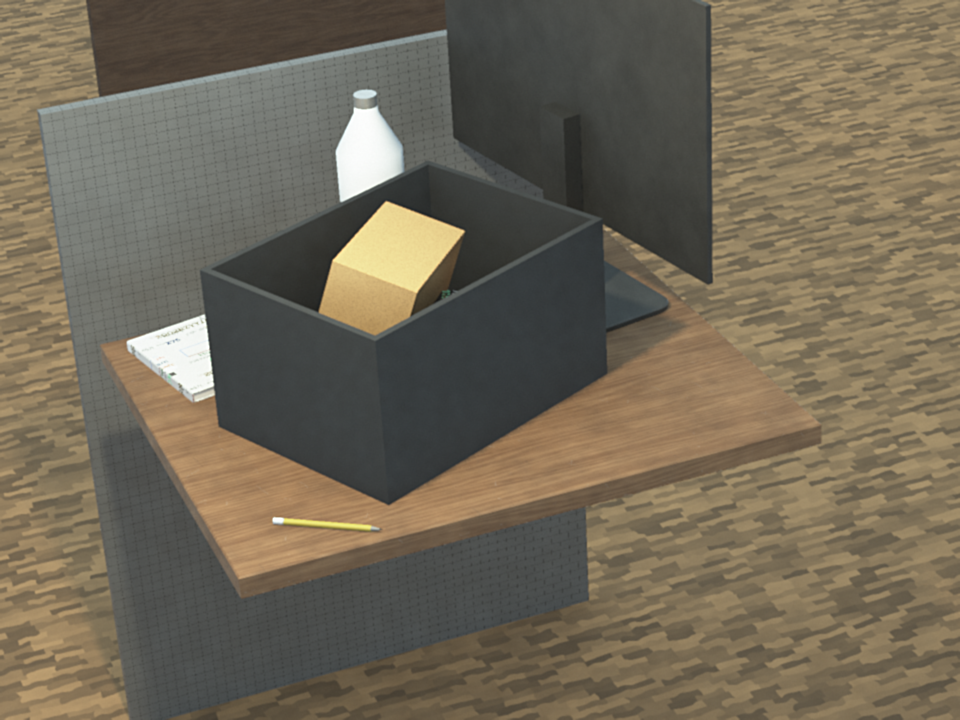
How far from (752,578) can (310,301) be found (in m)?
1.193

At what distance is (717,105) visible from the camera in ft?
18.654

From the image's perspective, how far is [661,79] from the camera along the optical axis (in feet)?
9.569

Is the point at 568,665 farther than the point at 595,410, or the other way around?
the point at 568,665

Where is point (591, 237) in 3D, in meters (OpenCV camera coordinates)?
(0.138, -0.151, 2.954)

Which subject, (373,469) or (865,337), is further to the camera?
(865,337)

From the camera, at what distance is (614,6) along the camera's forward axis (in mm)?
2956

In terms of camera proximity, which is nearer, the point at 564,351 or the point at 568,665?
the point at 564,351

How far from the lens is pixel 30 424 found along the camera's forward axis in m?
4.508

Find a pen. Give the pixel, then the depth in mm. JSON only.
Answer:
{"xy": [325, 524], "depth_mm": 2773}

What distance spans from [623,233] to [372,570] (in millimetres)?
858

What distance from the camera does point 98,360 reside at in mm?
3368

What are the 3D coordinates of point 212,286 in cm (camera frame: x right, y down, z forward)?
(-32.3, -8.9, 288.7)

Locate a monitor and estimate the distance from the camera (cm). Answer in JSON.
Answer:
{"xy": [597, 119], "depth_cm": 306.8}

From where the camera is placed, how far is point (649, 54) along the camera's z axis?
2.922 m

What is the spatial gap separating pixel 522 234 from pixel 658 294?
0.264 m

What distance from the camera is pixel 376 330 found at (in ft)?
9.337

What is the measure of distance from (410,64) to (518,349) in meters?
0.617

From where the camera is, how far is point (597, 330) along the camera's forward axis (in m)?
3.021
